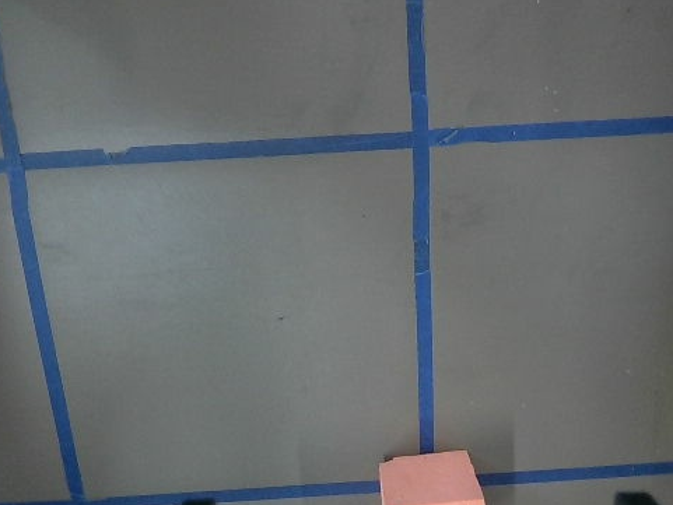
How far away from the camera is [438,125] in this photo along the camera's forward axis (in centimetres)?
38.8

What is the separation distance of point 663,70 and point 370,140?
0.177m

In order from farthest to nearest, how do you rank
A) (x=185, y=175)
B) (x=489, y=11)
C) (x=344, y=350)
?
(x=344, y=350)
(x=185, y=175)
(x=489, y=11)

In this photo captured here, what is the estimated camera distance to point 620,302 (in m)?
0.413

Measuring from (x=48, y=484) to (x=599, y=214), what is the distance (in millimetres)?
408

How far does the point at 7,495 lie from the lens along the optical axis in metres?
0.452

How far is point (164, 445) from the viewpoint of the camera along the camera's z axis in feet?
1.449

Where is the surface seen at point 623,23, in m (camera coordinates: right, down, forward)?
(0.165, -0.132, 0.372)

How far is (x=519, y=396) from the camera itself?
430 mm

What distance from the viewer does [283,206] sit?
0.401 metres

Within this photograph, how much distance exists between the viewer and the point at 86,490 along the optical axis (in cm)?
45.1

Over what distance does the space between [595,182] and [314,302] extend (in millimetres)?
190

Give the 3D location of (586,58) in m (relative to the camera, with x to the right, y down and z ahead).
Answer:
(0.146, -0.113, 0.377)

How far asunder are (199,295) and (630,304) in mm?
277

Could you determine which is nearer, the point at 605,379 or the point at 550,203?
the point at 550,203

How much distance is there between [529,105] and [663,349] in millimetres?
186

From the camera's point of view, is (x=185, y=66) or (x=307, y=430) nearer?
(x=185, y=66)

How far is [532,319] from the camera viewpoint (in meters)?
0.417

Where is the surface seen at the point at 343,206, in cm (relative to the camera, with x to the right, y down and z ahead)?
(0.4, -2.8, 40.0)

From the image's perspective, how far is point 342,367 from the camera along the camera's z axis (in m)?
0.426

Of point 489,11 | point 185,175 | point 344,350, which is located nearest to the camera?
point 489,11

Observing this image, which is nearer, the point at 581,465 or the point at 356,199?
the point at 356,199

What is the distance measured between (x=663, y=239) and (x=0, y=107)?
0.409 meters
